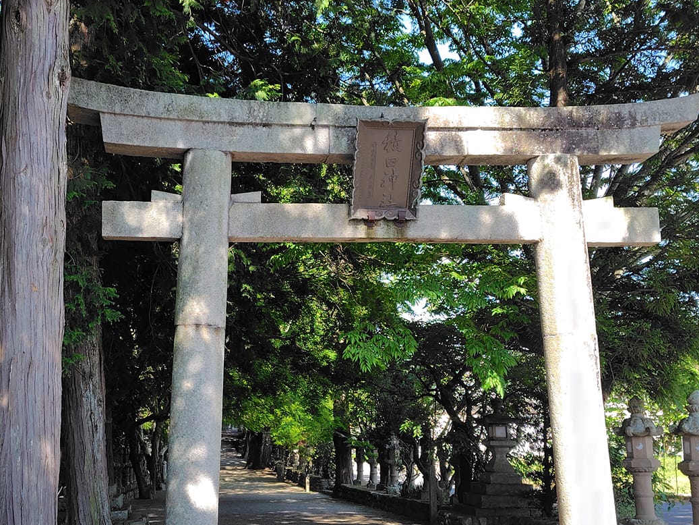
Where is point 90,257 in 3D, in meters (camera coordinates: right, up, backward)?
(-2.84, 0.06, -8.59)

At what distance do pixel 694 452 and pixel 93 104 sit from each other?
741 centimetres

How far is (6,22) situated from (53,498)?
3.43 m

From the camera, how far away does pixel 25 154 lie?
5445mm

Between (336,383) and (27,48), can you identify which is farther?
(336,383)

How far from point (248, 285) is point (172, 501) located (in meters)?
5.04

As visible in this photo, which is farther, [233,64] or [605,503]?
[233,64]

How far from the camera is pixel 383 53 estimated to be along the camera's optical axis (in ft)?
37.2

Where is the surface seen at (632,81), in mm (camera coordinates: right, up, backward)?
(3852, 2482, -12014)

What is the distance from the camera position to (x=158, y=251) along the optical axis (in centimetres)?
1045

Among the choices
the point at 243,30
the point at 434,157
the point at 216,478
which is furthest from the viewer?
the point at 243,30

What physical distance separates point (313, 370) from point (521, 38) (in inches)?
240

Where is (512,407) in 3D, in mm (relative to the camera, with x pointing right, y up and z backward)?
(2521, -2299, -13141)

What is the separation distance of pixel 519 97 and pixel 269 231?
6.05 meters

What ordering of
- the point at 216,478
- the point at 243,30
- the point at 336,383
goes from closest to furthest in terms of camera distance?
the point at 216,478, the point at 243,30, the point at 336,383

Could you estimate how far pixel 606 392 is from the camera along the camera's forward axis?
1235 cm

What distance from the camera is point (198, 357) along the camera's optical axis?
22.4 ft

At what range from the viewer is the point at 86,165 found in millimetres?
8389

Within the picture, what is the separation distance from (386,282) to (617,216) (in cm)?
450

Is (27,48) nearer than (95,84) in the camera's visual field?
Yes

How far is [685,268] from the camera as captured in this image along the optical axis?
38.6 ft

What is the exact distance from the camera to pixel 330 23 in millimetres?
11166

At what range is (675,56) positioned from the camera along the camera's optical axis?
11956mm
